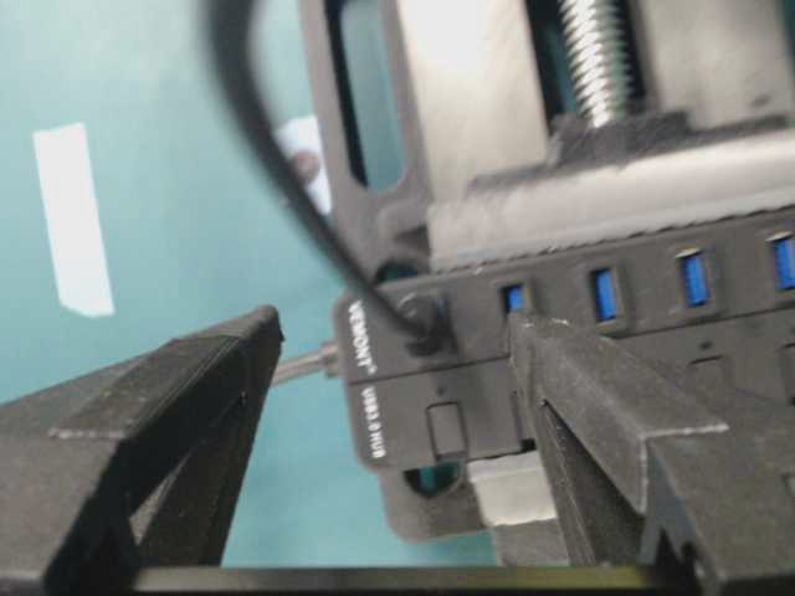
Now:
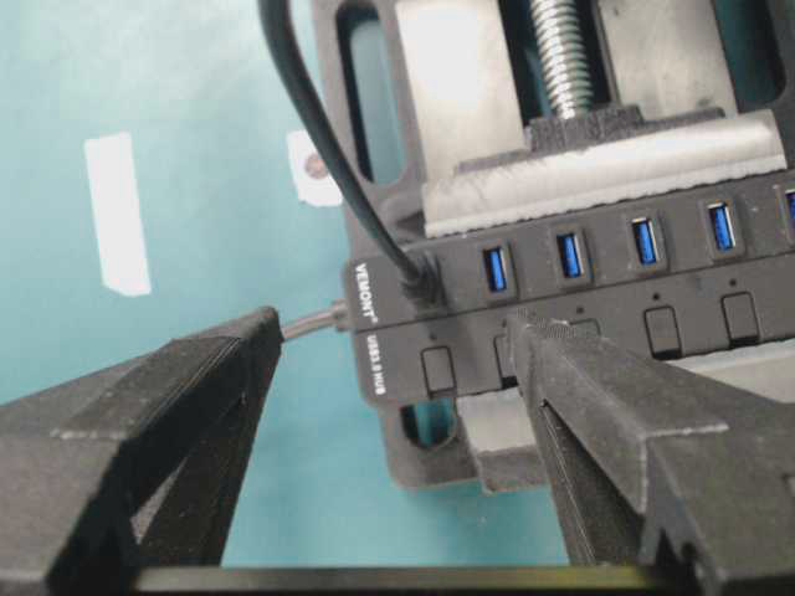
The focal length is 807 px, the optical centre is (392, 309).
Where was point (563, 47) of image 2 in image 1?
[599, 34]
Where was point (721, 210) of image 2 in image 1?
[782, 242]
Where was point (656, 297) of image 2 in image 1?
[706, 346]
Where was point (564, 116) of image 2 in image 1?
[598, 121]
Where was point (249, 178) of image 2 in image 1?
[223, 179]
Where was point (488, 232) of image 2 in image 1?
[506, 266]
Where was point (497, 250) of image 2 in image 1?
[517, 287]
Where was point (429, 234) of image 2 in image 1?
[435, 266]
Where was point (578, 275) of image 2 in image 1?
[613, 318]
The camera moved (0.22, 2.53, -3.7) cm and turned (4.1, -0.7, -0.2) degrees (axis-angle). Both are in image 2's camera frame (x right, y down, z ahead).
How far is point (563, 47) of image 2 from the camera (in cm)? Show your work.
Match in image 1: (599, 34)
Lens distortion: small
Without the rotation = (599, 34) rotated by (-4.1, 0.7, 0.2) degrees = (606, 97)
Shift in y = 97 − 47 = 50 px
Pixels from centre = 97 − 309 = -212 px
Depth = (focal length × move down − pixels from centre × move ahead) / shift = (807 × 2.53 − (-212) × (-3.7)) / 50 = (2041.71 − 784.4) / 50 = 1257.31 / 50 = 25.1 cm
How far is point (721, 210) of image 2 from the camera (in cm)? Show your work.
Match in image 1: (782, 242)
Lens distortion: small
Without the rotation = (782, 242) rotated by (-4.1, 0.7, 0.2) degrees = (793, 301)
Shift in y = 301 − 210 = 91 px
Pixels from centre = 301 − 309 = -8 px
Depth = (focal length × move down − pixels from centre × move ahead) / shift = (807 × 2.53 − (-8) × (-3.7)) / 91 = (2041.71 − 29.6) / 91 = 2012.11 / 91 = 22.1 cm
